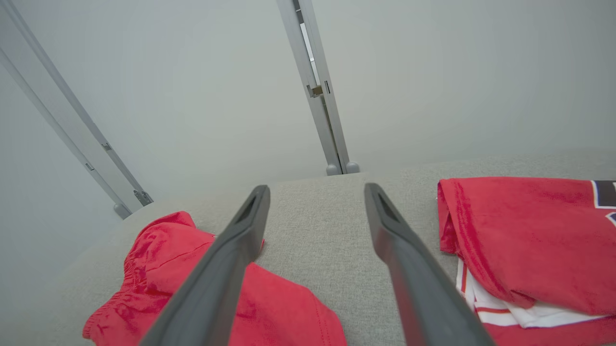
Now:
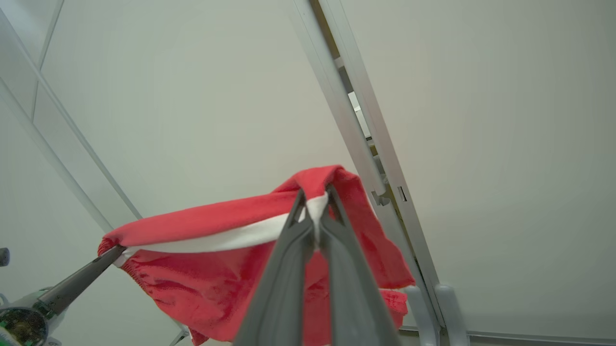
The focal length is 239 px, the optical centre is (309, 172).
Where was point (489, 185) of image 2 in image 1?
[380, 79]
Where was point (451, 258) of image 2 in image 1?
[357, 138]
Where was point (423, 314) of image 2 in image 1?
hidden
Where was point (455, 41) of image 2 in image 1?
out of view
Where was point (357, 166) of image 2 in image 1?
[299, 69]
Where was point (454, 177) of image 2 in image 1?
[360, 73]
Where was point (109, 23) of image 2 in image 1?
out of view
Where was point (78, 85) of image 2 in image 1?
out of view
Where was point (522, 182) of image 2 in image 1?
[399, 77]
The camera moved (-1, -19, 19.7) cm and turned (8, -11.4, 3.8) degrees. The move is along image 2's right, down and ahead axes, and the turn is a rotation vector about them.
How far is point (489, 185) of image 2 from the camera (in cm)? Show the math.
In image 1: (380, 79)
Lens distortion: small
Without the rotation = (380, 79) rotated by (-8, 11.4, -3.8) degrees = (425, 104)
Shift in y = 104 − 185 = -81 px
Pixels from centre = 104 − 172 = -68 px
Depth = (focal length × move down − pixels from centre × move ahead) / shift = (239 × (-19) − (-68) × 19.7) / (-81) = (-4541 − (-1339.6)) / (-81) = -3201.4 / (-81) = 39.5 cm
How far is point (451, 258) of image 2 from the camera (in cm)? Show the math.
In image 1: (357, 138)
Lens distortion: small
Without the rotation = (357, 138) rotated by (-8, 11.4, -3.8) degrees = (407, 166)
Shift in y = 166 − 258 = -92 px
Pixels from centre = 166 − 172 = -6 px
Depth = (focal length × move down − pixels from centre × move ahead) / shift = (239 × (-19) − (-6) × 19.7) / (-92) = (-4541 − (-118.2)) / (-92) = -4422.8 / (-92) = 48.1 cm
